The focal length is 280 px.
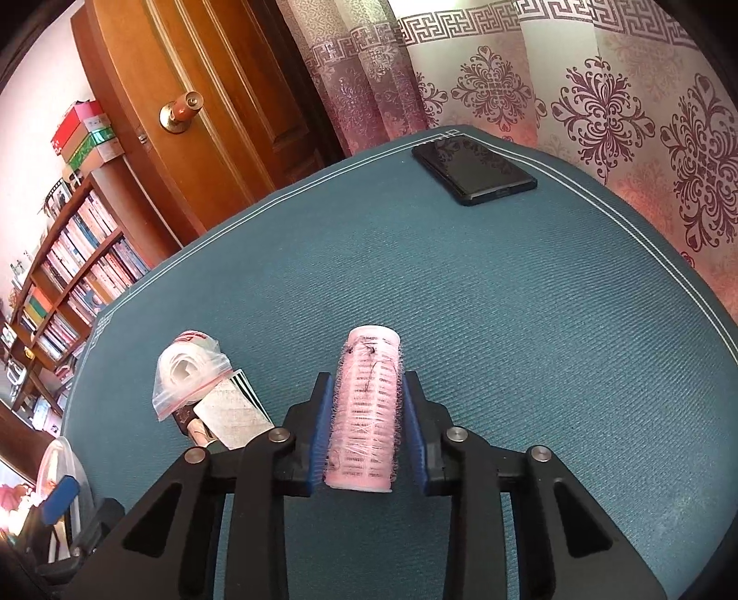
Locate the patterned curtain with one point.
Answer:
[600, 106]

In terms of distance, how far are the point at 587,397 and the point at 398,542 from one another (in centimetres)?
10.2

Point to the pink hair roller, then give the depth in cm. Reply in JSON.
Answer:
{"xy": [367, 406], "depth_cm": 10.3}

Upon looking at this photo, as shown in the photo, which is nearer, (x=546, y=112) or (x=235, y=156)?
(x=546, y=112)

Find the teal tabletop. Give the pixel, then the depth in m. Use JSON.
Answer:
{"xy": [531, 346], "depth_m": 0.120}

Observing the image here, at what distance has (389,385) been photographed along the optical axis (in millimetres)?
109

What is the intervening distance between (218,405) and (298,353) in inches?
2.28

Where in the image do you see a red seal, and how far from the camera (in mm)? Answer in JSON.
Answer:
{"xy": [194, 394], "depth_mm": 128}

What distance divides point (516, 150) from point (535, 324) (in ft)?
0.776

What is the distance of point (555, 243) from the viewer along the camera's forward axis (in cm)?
15.3

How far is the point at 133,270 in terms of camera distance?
3.003ft

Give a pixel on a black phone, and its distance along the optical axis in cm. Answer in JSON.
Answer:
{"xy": [475, 171], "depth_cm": 22.7}

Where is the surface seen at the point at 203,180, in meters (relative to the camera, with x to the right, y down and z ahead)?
(-0.306, -0.241, 0.435)

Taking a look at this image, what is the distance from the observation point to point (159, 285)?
0.332m

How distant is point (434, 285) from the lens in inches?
6.52

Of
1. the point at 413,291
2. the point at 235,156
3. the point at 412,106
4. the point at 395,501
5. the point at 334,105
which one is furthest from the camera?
the point at 235,156

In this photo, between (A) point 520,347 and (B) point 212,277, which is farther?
(B) point 212,277

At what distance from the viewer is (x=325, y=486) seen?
0.109 m

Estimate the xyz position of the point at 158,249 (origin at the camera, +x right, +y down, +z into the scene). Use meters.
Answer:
(-0.835, -0.234, 0.909)

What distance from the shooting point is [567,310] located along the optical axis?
4.85 inches

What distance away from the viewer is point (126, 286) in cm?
94.9

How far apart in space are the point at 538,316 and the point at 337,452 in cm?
11.7
